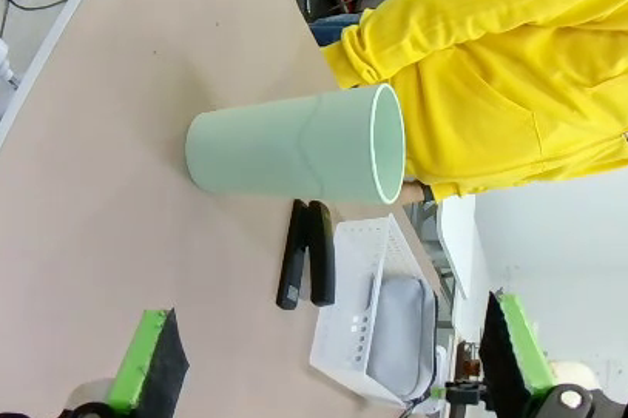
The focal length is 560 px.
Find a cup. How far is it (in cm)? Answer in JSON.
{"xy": [332, 145], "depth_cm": 37.7}
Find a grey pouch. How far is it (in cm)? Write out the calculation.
Pixel: (405, 330)
Edges: (401, 276), (401, 400)
Span in the image = 400 - 276 = 124 px
Physical span ≈ 18.6 cm
Distance = focal length * physical span / span in the image = 560 * 18.6 / 124 = 84.0 cm
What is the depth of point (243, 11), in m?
0.534
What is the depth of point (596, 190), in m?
2.790
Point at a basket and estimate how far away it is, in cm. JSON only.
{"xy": [374, 252], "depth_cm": 68.0}
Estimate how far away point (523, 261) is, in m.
3.627
